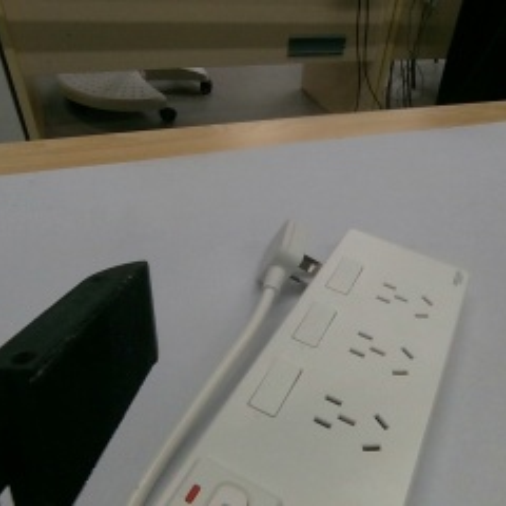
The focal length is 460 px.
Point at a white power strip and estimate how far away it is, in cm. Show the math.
Location: (310, 439)
Endpoints: (252, 365), (424, 428)
Span in pixels = sqrt((424 - 252)^2 + (428 - 365)^2) = 183 px
True span ≈ 8.3 cm
Distance = focal length * true span / span in pixels = 460 * 8.3 / 183 = 20.9 cm
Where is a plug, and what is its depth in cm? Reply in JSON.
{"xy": [285, 264], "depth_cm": 27.4}
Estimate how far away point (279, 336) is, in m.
0.23
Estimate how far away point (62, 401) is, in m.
0.07
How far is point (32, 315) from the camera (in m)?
0.25
